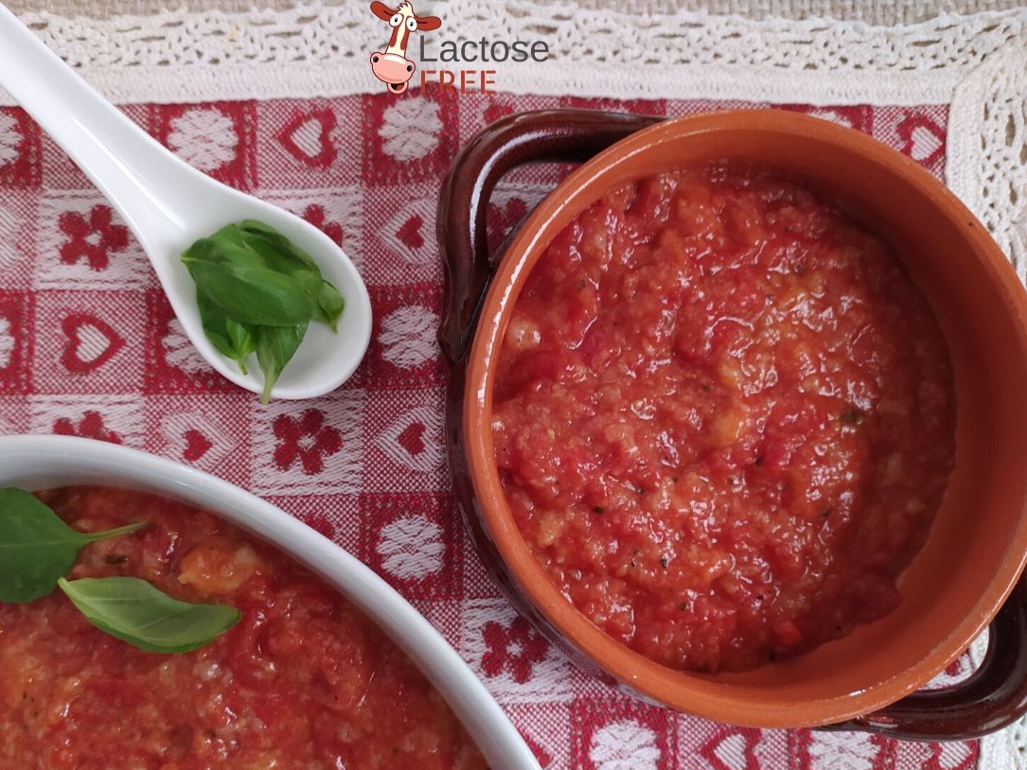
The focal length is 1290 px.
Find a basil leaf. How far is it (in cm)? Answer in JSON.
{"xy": [11, 543], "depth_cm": 29.3}
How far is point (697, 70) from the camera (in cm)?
33.3
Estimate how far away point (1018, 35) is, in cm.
33.6
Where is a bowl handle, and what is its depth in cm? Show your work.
Location: (481, 183)
Edges: (440, 345), (567, 109)
Size in the image = √((567 − 440)² + (345 − 109)²) = 268 px
True size ≈ 5.9 cm
Distance from the camera = focal length × true size ÷ size in the image = 1290 × 5.9 ÷ 268 = 28.4 cm
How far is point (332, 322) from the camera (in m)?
0.317
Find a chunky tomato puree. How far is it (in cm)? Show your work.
Location: (721, 419)
Edges: (687, 170), (759, 664)
Size in the image = √((759 − 687)² + (664 − 170)²) = 499 px
True size ≈ 11.0 cm
Distance from the camera = focal length × true size ÷ size in the image = 1290 × 11.0 ÷ 499 = 28.4 cm
